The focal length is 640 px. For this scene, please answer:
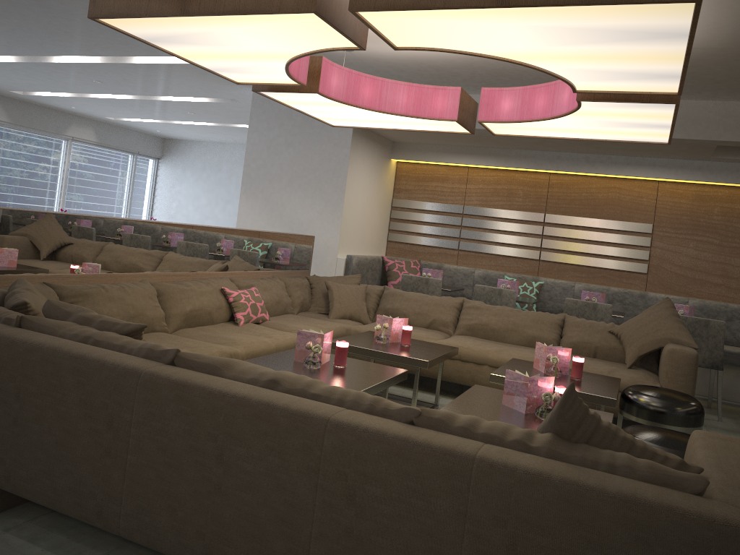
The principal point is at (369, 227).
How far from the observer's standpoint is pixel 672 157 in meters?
6.20

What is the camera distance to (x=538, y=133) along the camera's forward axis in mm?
4300

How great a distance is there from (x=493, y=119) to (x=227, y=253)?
7.02ft

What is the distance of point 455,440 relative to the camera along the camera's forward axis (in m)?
1.57

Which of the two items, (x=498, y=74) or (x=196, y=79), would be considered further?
(x=196, y=79)

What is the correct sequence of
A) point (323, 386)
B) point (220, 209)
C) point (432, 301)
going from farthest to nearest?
point (220, 209)
point (432, 301)
point (323, 386)

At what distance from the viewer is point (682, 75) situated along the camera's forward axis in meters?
2.60

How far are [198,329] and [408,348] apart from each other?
130cm

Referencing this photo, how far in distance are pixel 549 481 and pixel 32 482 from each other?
5.24 ft

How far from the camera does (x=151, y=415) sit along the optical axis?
6.04ft

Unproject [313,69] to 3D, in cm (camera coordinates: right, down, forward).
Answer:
(-34, -95, 384)

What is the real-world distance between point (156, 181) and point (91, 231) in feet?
33.1

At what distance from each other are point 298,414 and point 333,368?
1532 mm

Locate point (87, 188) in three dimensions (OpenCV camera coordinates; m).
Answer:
(-5.18, -0.71, 11.70)

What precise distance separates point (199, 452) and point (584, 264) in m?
5.62

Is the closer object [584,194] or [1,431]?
[1,431]

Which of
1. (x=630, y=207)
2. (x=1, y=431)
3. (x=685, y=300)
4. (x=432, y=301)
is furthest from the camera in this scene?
(x=630, y=207)

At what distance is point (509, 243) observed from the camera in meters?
7.00

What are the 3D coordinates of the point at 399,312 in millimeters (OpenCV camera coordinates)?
(236, 687, 5144)

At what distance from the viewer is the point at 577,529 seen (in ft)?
4.51

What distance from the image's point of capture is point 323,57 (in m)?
3.83

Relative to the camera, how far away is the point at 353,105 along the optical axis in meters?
4.09
